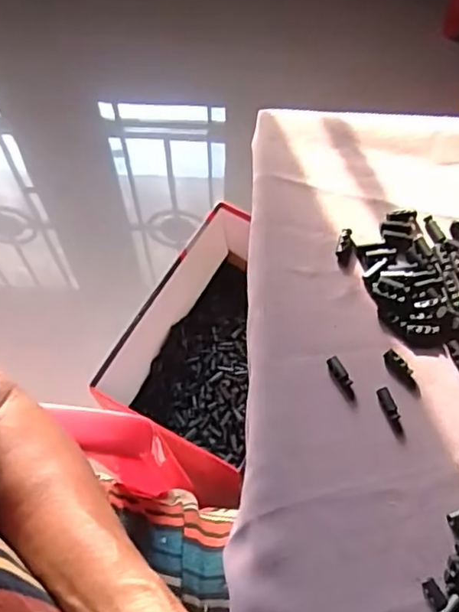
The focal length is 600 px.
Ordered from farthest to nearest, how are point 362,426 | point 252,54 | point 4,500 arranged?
point 252,54, point 362,426, point 4,500

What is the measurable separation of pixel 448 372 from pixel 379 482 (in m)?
0.098

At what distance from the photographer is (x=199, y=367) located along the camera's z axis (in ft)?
2.928

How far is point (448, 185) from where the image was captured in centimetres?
49.6

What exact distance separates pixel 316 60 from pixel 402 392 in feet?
5.695

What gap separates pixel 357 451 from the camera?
1.310 feet

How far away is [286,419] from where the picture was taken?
0.412 metres

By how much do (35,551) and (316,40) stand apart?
1.871m

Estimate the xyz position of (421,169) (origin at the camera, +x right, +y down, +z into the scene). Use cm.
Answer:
(16.3, -11.4, 50.7)

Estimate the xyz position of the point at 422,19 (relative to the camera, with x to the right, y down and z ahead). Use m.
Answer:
(0.567, -0.829, 1.792)

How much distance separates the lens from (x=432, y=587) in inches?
13.86

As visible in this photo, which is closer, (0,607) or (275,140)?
(0,607)

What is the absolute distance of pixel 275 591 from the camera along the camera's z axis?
35.9 centimetres

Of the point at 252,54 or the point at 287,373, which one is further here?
the point at 252,54

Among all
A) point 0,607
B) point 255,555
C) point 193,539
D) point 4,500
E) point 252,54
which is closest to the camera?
point 0,607

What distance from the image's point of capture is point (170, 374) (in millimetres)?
902

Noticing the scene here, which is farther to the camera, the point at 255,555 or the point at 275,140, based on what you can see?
the point at 275,140

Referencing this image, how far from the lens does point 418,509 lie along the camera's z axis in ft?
1.239

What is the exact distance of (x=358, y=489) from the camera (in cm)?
38.7

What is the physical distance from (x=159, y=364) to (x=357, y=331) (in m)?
0.513

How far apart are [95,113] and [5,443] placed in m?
2.155

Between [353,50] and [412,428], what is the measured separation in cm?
174.2

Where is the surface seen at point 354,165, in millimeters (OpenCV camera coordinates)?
(107, -118, 514)
